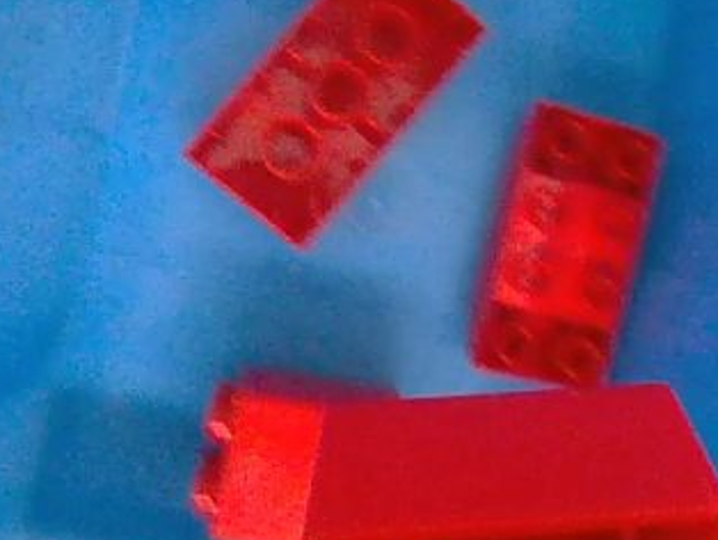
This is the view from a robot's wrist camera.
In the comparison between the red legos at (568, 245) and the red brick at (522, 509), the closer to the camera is the red brick.
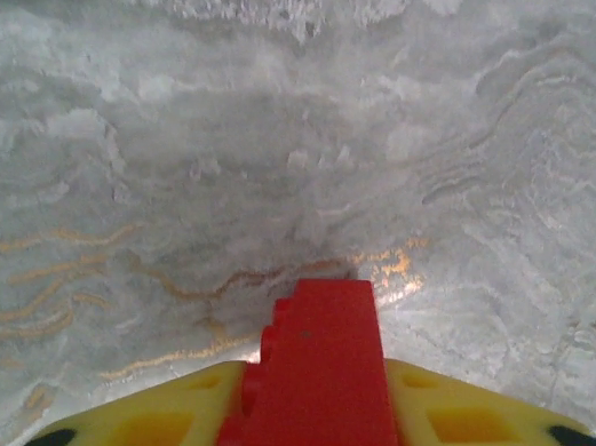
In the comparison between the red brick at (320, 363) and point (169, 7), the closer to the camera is the red brick at (320, 363).
